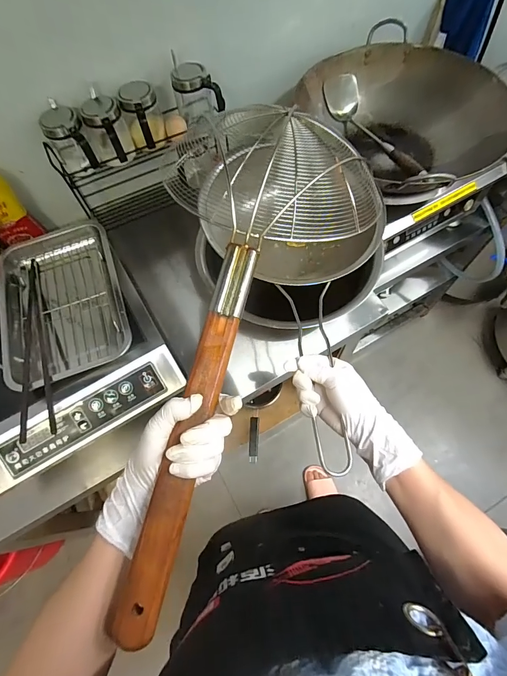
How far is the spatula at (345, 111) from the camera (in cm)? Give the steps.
Edge pixels: (331, 77), (407, 177)
Actual span: about 29.1 cm
Apparent span = sqrt((407 - 331)^2 + (177 - 77)^2) = 126 px
Focal length: about 340 px
Distance = focal length * actual span / apparent span = 340 * 29.1 / 126 = 78.5 cm
